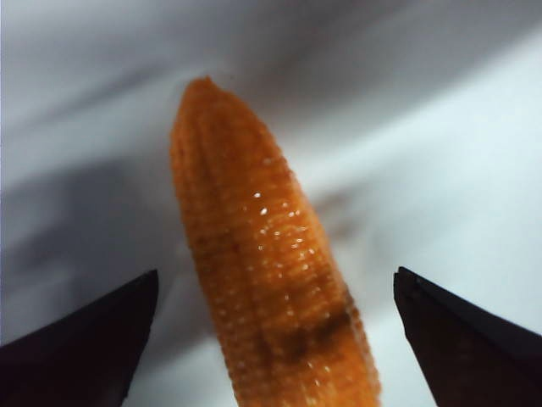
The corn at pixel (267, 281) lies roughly 12 millimetres from the fingertips.
